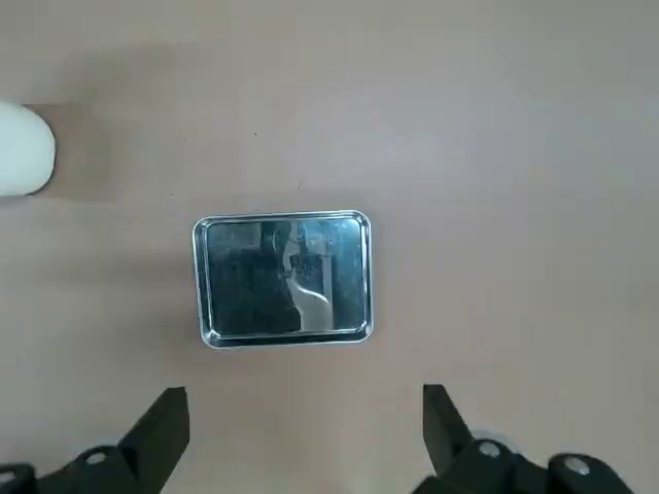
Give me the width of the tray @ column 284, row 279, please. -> Roughly 27.1cm.
